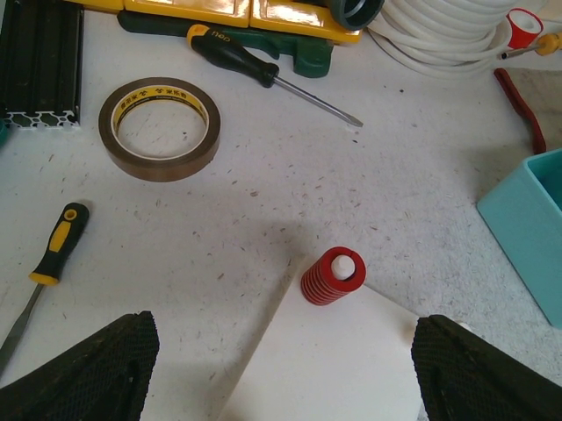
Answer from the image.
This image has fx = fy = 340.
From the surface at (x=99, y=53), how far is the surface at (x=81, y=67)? approx. 2.5 cm
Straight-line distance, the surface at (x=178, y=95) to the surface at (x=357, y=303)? approx. 24.3 cm
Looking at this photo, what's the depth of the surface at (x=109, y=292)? approx. 24.4 cm
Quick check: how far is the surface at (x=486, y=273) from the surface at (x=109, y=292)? approx. 31.5 cm
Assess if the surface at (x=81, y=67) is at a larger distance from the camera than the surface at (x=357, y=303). yes
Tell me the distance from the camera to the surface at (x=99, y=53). approx. 33.3 cm
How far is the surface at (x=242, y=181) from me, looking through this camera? approx. 30.2 cm
